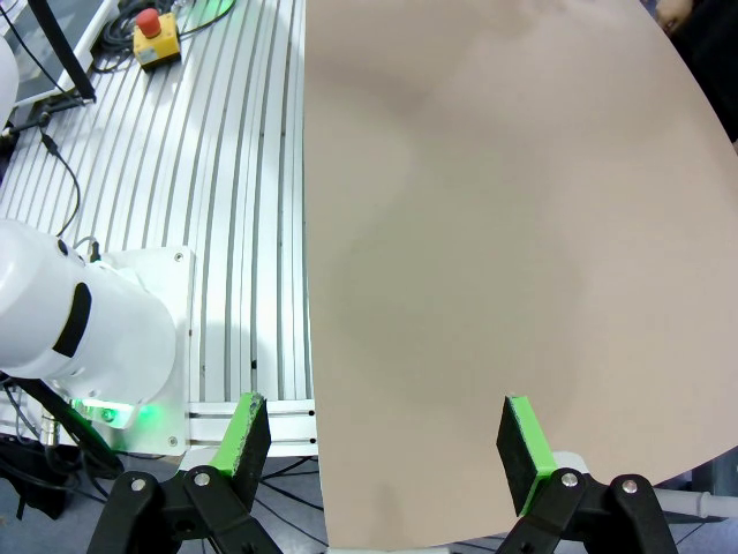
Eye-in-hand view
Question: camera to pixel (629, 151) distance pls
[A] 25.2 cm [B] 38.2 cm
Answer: [B] 38.2 cm

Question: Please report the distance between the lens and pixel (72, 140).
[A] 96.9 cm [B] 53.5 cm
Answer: [B] 53.5 cm

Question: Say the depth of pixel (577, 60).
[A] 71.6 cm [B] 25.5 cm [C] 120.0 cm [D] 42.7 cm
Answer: [D] 42.7 cm

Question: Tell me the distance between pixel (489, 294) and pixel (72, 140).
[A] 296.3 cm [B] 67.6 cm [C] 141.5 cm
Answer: [B] 67.6 cm

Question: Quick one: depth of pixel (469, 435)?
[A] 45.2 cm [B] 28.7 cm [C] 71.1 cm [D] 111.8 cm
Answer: [B] 28.7 cm

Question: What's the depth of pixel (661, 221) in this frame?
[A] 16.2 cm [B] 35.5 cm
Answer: [B] 35.5 cm

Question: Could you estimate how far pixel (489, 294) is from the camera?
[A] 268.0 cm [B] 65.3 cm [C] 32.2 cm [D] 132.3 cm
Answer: [C] 32.2 cm

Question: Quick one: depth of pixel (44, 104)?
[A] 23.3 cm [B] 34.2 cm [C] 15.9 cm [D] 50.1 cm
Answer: [D] 50.1 cm

